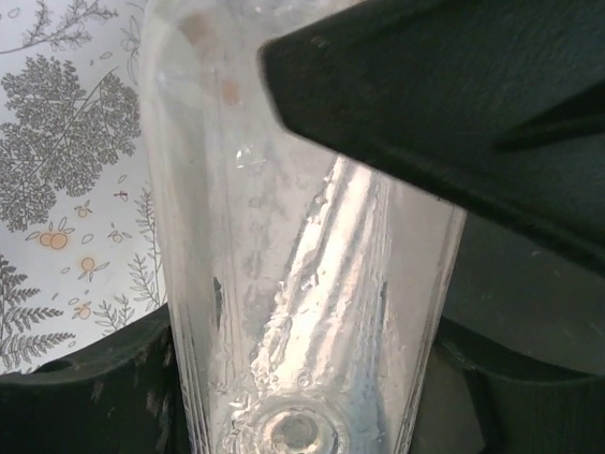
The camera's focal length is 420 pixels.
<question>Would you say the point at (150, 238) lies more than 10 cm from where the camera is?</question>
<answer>yes</answer>
